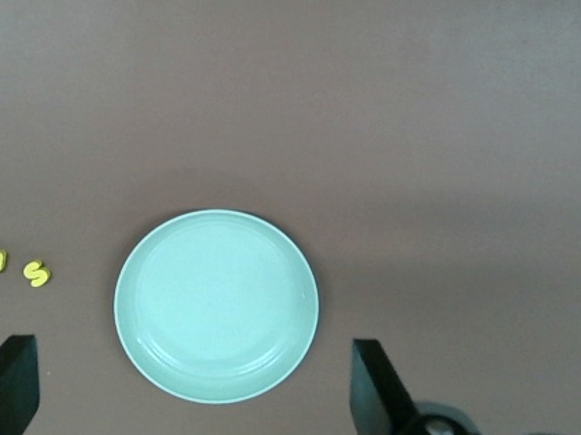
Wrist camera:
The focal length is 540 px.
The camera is 52.1 cm above the work surface.
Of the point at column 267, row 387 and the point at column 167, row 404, the point at column 167, row 404 is lower.
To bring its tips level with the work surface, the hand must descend 36.6 cm.
